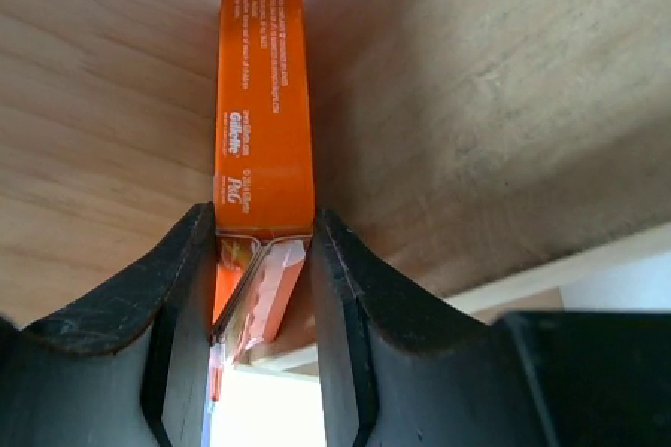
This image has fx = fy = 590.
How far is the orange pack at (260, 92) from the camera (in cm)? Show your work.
Physical span: about 2.4 cm
Edges: (218, 92), (306, 92)
Span in pixels = 306 - 218 = 88 px
Depth = focal length * physical span / span in pixels = 590 * 2.4 / 88 = 16.1 cm
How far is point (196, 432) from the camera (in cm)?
10.4
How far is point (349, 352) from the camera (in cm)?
7.3
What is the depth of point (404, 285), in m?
0.09
